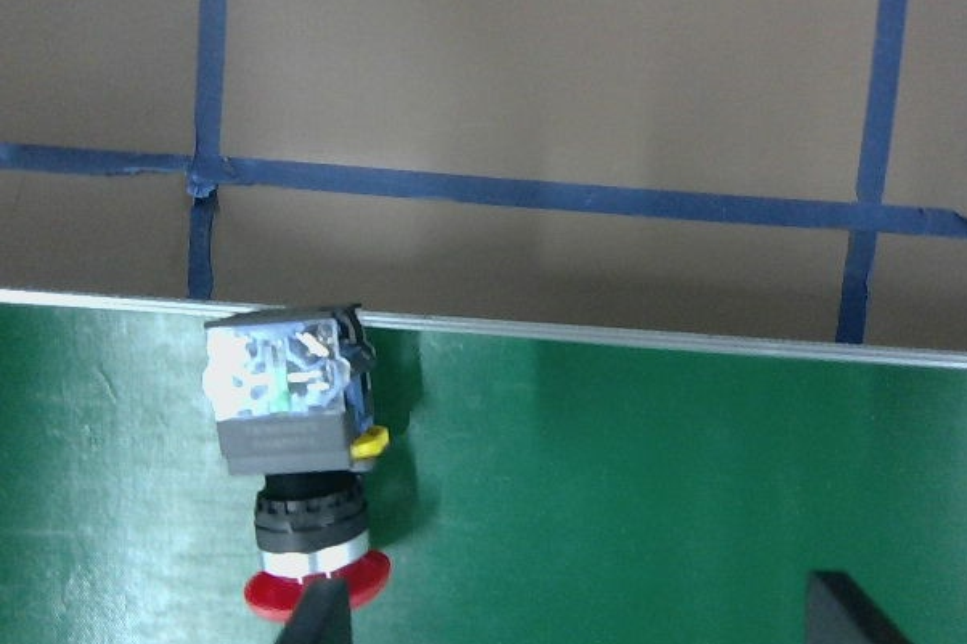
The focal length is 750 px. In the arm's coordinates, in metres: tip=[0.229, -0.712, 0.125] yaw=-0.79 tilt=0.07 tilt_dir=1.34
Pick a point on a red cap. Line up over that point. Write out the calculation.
Red cap: at (367, 578)
Where the gripper would land: (567, 515)
Gap right in the image: about -0.056 m
Gap up in the image: about -0.014 m
Image right, in the arm's axes = (cos(yaw), sin(yaw)) = (cos(-0.79), sin(-0.79)) = (0.704, -0.710)
Image up, in the arm's axes = (-sin(yaw), cos(yaw)) = (0.710, 0.704)
Move = gap right * image right + gap up * image up = -0.056 * (0.704, -0.710) + (-0.014) * (0.710, 0.704) = (-0.049, 0.030) m
Target = tip + move = (0.229, -0.712) + (-0.049, 0.030) = (0.180, -0.682) m
Distance to move = sqrt((-0.049)^2 + 0.030^2) = 0.057 m
Already lined up (within 0.02 m)? 0.057 >= 0.02, so no
